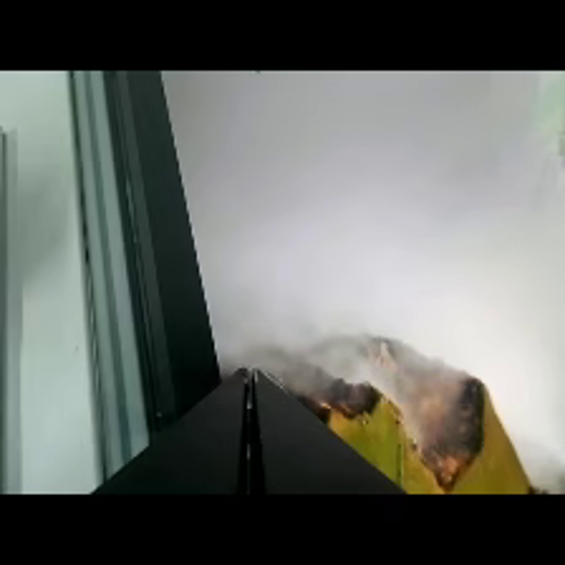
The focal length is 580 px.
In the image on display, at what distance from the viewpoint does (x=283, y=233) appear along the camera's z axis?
0.540 metres

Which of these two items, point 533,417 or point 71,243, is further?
point 71,243

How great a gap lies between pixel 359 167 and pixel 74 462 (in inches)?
14.74

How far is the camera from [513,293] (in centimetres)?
47.1

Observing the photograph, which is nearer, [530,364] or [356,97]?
[530,364]

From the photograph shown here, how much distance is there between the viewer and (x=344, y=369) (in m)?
0.465

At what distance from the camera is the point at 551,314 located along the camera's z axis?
1.498 feet

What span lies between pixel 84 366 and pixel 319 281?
221 mm

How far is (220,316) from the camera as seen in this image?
50.9cm

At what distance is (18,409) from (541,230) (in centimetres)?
47.4

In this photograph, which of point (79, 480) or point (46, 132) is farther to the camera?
point (46, 132)

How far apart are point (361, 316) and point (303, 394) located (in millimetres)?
84

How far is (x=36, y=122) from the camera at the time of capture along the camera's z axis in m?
0.685

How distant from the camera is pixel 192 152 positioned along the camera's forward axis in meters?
0.616

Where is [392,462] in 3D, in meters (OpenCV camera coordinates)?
(0.108, 0.111, 0.427)

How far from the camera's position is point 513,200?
1.685 ft

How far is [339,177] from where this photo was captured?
56.1 centimetres

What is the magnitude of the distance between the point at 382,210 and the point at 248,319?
16.2 cm

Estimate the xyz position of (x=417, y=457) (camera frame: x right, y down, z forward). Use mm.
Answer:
(127, 107, 427)

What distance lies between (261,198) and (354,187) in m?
0.090

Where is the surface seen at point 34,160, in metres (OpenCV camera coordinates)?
(-0.238, -0.172, 0.654)
